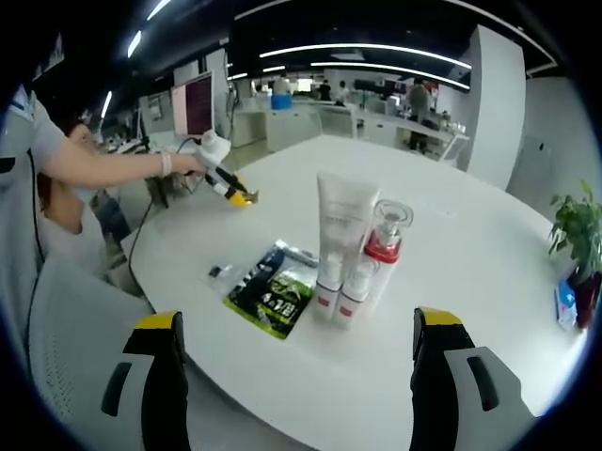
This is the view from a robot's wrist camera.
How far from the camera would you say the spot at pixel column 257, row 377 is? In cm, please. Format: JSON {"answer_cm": 18.9}
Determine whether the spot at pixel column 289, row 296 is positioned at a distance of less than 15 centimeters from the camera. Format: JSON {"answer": false}
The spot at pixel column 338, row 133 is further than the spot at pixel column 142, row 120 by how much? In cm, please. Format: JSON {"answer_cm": 94.8}
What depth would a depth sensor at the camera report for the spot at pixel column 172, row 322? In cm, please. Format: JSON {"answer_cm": 8.0}
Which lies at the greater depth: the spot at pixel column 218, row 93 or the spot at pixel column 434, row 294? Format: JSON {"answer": "spot at pixel column 218, row 93"}
